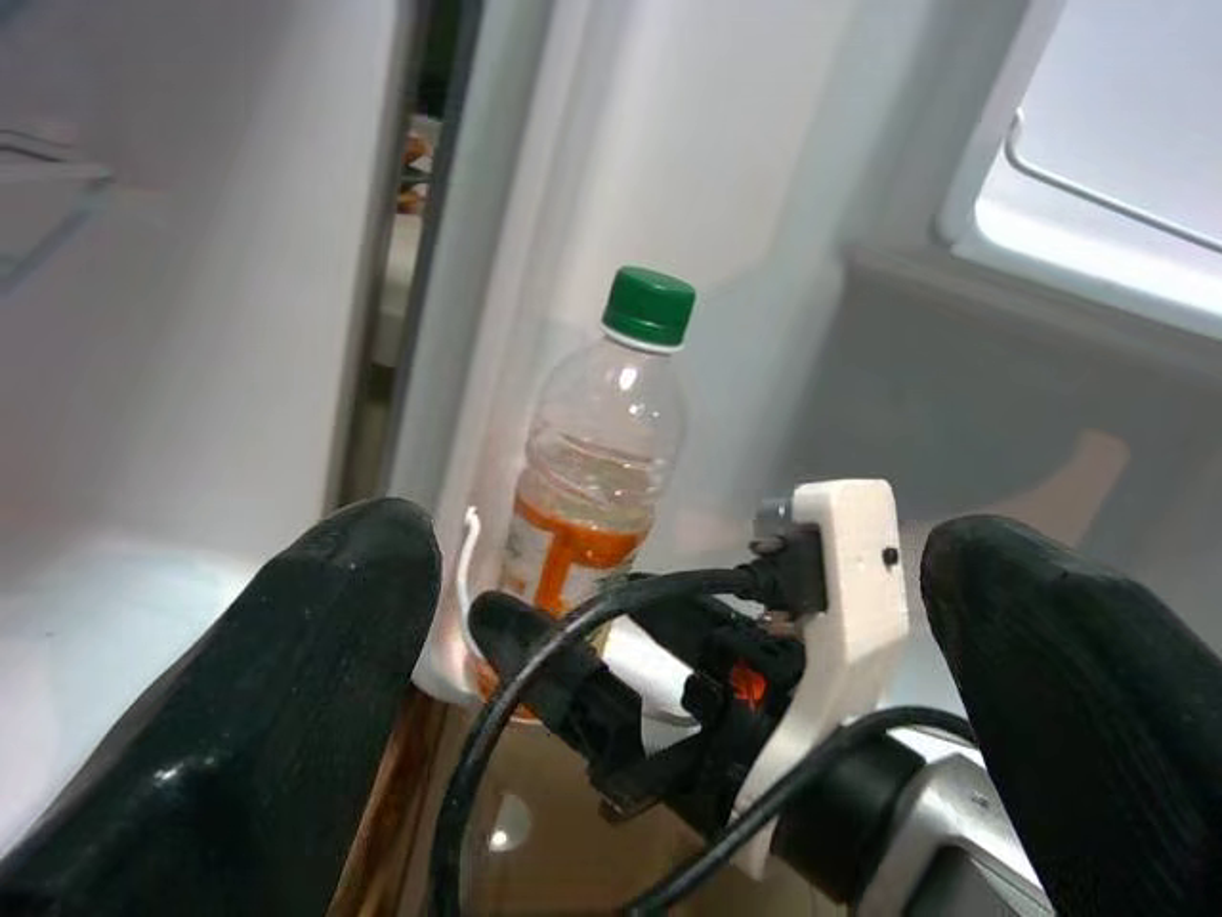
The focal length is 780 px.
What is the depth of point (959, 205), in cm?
27.0
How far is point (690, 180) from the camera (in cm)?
31.7
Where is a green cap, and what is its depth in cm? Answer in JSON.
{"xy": [652, 304], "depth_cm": 26.9}
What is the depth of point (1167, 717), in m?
0.06
